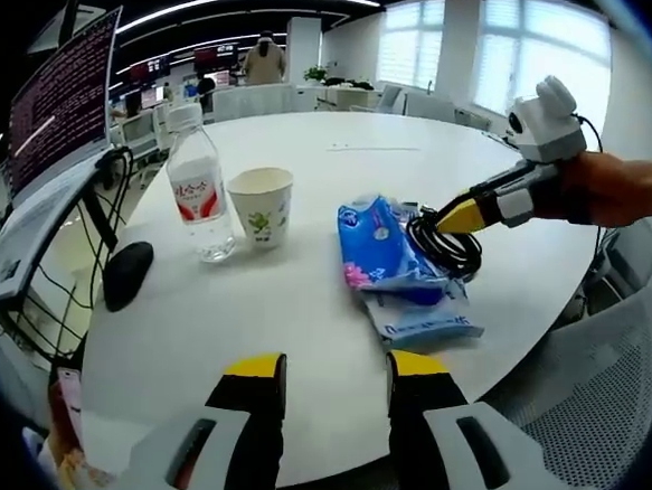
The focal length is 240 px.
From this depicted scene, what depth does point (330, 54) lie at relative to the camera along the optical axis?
455.0cm

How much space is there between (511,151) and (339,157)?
115.6 centimetres

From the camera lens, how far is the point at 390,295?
0.212m

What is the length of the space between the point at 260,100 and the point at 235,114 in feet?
0.472

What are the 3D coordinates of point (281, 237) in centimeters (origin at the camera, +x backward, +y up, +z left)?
(-27.4, 0.9, 5.3)

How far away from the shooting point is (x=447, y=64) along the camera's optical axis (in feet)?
7.212

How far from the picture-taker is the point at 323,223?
31.9 centimetres

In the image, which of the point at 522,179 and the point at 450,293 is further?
the point at 450,293

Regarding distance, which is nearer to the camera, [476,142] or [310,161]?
[310,161]

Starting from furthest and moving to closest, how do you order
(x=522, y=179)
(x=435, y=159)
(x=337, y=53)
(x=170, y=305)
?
(x=337, y=53) → (x=435, y=159) → (x=170, y=305) → (x=522, y=179)

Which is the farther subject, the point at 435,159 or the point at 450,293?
the point at 435,159

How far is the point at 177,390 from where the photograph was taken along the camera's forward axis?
142mm

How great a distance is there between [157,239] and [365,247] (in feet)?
0.965

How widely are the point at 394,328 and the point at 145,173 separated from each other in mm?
3181

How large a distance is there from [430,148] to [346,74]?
207.24 inches

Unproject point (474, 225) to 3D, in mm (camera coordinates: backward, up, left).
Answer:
(-183, 19, -134)

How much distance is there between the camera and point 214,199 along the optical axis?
21.0 cm

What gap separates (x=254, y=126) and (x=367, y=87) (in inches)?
128.20

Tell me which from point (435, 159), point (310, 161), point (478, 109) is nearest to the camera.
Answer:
point (310, 161)

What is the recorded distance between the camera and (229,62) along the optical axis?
7.844 ft

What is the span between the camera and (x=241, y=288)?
0.231 metres

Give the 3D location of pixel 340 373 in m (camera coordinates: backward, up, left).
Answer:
(-0.170, -0.103, -0.011)

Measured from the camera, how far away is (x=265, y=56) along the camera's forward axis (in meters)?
1.971
